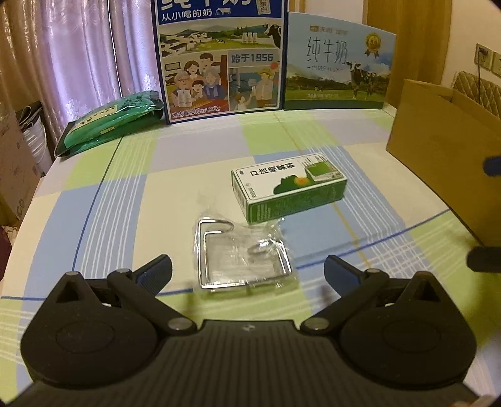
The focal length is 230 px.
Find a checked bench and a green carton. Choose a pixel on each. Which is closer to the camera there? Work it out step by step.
Checked bench: pixel (125, 200), depth ≈ 25.4 cm
Green carton: pixel (290, 186), depth ≈ 22.7 cm
Depths: 22.7 < 25.4
Closer to the camera: green carton
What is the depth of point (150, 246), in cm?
21.1
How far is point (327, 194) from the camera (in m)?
0.240
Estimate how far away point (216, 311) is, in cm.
16.9
